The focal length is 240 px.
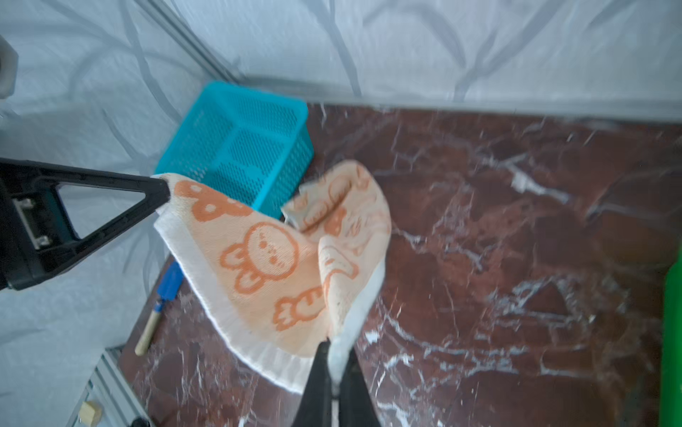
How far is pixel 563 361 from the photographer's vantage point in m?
0.267

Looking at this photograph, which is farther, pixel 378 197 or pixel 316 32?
pixel 316 32

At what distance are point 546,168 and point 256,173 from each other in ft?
1.719

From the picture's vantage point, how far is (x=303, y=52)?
1.603 ft

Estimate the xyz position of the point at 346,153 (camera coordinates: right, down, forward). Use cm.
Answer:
(2.8, -11.2, 47.6)

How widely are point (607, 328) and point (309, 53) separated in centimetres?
58.8

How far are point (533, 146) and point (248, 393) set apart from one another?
0.576 metres

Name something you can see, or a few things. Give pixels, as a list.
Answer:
- towel (265, 259)

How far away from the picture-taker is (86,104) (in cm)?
47.9

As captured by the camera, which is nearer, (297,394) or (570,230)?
(570,230)

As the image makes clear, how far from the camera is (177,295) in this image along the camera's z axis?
558 mm

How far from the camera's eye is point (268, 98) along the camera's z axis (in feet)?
1.525

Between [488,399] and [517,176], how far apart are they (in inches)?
10.66

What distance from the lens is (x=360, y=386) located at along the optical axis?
6.9cm

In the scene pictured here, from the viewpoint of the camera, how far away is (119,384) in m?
0.549

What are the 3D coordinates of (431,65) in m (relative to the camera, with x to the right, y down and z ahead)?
(0.165, -0.232, 0.400)

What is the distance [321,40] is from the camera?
1.467 feet

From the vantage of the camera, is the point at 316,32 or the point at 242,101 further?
the point at 242,101
